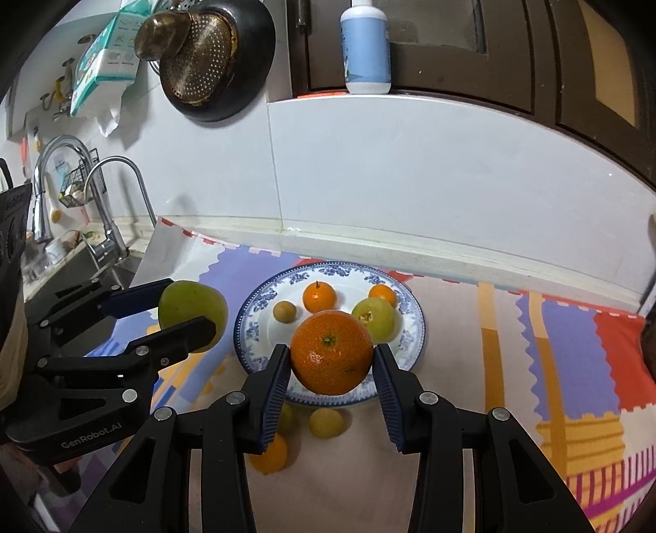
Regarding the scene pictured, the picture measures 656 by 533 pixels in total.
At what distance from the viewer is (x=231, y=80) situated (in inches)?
9.09

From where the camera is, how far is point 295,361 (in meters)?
0.114

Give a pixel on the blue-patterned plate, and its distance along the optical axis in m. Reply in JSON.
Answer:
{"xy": [254, 312], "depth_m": 0.304}

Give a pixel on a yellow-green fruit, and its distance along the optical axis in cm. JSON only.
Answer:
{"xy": [375, 320], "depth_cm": 24.4}

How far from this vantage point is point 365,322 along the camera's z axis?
0.245m

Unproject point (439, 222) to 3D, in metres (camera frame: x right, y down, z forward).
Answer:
(0.145, -0.080, 0.312)

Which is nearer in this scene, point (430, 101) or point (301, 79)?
point (430, 101)

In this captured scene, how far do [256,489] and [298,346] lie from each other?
0.155m

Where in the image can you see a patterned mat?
(574, 349)

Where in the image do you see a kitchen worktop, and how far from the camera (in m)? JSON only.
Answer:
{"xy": [454, 355], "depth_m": 0.249}

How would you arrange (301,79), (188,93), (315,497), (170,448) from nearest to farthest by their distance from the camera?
(170,448) < (315,497) < (188,93) < (301,79)

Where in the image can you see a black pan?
(246, 53)

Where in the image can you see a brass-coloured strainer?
[197, 62]

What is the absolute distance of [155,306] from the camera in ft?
0.484

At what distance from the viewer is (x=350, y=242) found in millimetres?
365

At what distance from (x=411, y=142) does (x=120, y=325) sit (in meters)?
0.504

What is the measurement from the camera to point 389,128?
0.259 meters

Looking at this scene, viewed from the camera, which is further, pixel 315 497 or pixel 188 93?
pixel 188 93

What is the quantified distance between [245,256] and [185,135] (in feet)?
0.853

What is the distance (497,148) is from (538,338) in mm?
248

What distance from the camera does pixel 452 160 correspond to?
256 millimetres

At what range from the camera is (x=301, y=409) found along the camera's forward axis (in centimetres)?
21.4

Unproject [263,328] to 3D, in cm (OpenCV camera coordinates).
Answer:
(-8.1, 5.5, 29.0)
